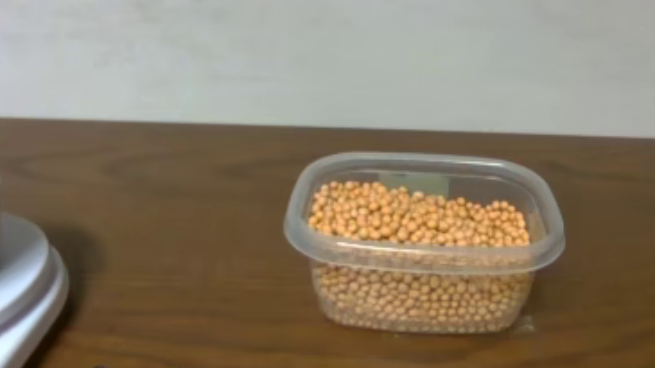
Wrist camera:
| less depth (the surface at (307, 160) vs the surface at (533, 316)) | The surface at (533, 316). |
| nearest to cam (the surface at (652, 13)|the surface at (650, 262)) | The surface at (650, 262). |
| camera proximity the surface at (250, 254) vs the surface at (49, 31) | The surface at (250, 254). |
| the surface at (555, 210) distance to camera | 328 mm. |
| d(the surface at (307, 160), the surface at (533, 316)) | 272 mm. |
